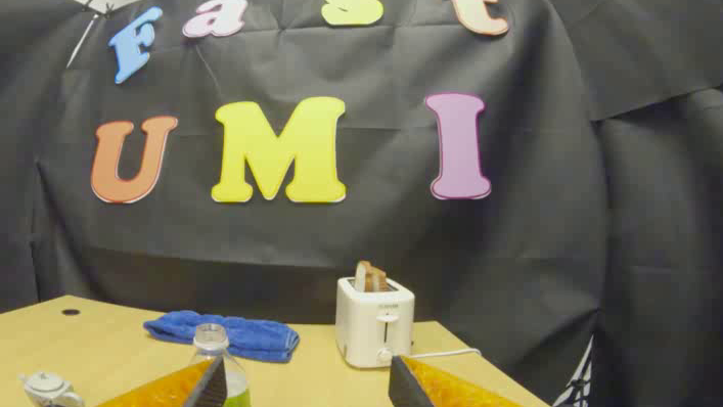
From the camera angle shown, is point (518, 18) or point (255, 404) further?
point (518, 18)

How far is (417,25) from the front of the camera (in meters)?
0.94

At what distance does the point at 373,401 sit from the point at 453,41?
3.538 ft

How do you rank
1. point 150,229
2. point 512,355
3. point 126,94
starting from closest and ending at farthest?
point 512,355
point 150,229
point 126,94

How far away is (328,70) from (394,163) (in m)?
0.39

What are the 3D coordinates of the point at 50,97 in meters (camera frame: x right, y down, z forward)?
(-1.348, -0.576, 0.895)

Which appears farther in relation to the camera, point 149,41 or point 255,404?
point 149,41

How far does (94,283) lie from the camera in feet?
2.59

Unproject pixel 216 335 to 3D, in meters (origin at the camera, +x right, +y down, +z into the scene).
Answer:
(-0.117, 0.124, 0.232)

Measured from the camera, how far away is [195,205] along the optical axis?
81.0cm

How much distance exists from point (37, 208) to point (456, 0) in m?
1.85

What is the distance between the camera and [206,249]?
78.6cm

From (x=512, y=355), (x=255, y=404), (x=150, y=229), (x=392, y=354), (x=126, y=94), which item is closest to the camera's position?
(x=255, y=404)

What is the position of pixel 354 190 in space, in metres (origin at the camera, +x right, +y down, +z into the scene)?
(-0.017, -0.035, 0.796)

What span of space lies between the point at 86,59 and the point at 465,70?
1.58 m

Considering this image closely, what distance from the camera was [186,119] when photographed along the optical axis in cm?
87.1

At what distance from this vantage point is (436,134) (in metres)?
0.81

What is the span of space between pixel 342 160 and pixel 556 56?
2.749 feet

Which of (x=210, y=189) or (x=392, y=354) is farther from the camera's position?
(x=210, y=189)

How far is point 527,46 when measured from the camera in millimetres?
865

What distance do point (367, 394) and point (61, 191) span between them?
123.5 cm

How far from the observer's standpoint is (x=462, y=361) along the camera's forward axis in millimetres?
548

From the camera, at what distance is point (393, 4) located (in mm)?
978
